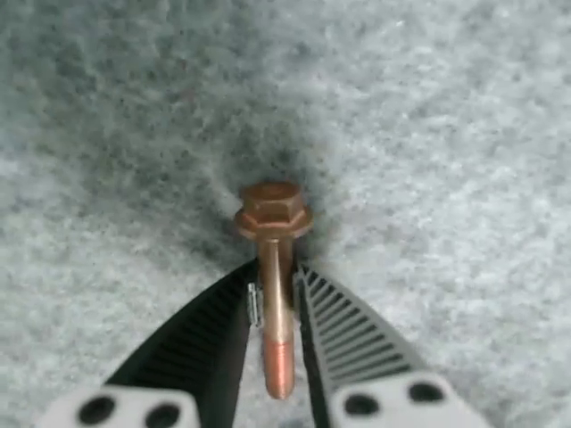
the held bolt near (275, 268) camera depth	4.2 inches
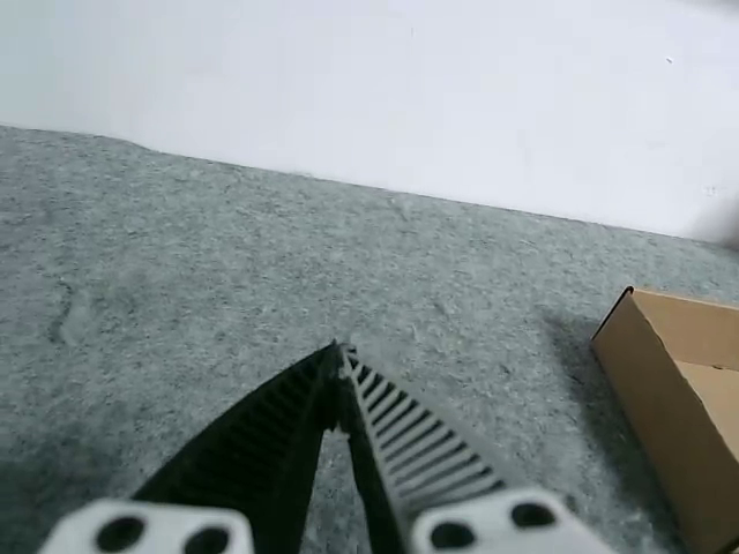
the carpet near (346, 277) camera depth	13.3 inches
